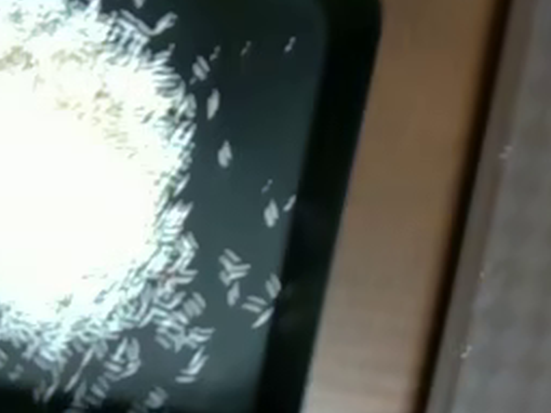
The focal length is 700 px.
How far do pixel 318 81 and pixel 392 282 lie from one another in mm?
79

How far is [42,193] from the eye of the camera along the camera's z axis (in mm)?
243

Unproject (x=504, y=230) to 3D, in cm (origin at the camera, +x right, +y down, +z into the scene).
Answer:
(8.7, 0.9, 26.1)

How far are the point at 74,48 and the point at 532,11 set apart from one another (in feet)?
0.533

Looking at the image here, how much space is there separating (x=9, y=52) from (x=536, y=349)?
0.220m

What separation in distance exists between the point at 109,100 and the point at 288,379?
0.115 m

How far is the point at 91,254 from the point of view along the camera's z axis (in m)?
0.247

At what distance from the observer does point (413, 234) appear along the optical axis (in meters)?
0.262

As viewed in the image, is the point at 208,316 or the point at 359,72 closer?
the point at 359,72

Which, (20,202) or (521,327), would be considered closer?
(20,202)

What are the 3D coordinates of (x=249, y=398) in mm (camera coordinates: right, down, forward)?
(-9, 71, 259)

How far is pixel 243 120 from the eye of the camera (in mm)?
248

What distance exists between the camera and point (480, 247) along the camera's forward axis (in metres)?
0.261

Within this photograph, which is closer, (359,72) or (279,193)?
(359,72)

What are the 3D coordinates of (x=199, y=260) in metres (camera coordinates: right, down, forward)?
(-0.026, 0.019, 0.252)

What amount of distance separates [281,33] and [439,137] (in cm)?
6.9

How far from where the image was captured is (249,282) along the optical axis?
255 mm

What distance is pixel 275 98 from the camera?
0.248 m

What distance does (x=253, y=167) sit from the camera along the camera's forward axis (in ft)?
0.820

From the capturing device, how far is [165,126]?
0.803 feet
